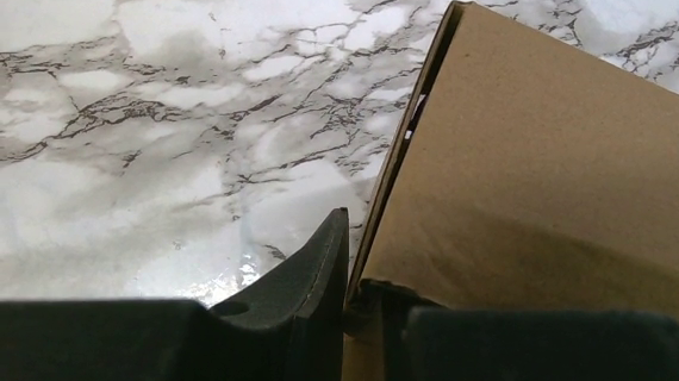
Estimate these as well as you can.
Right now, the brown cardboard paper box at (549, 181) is 8.9 centimetres from the gripper tips.
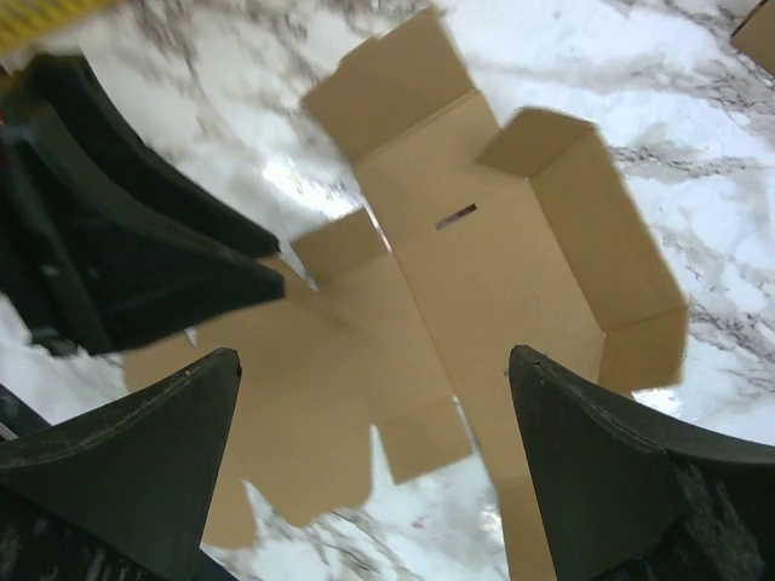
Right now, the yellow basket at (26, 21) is 41.1 centimetres from the gripper tips.
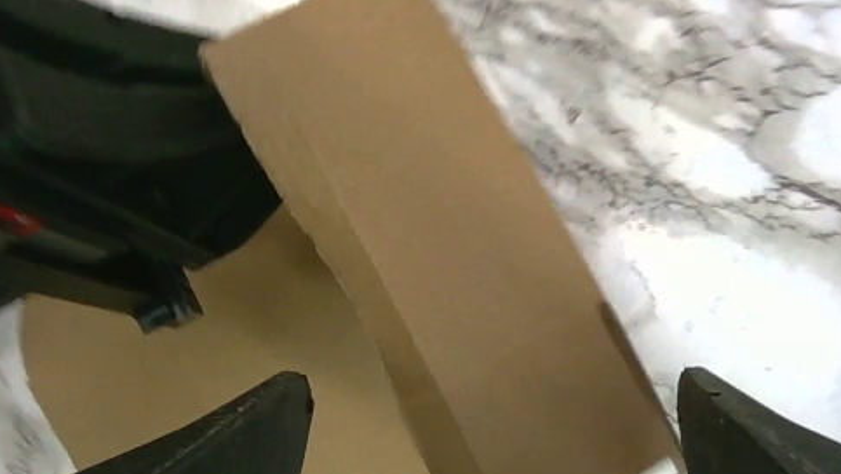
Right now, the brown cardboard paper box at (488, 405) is 0.9 centimetres from the gripper tips.
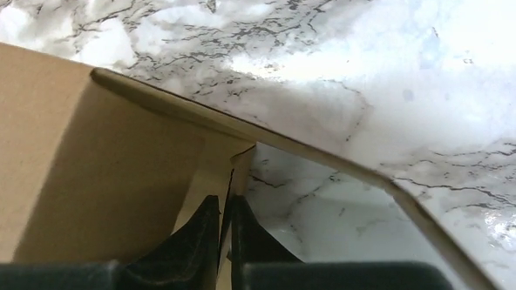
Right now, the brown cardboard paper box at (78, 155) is 7.7 centimetres from the gripper tips.
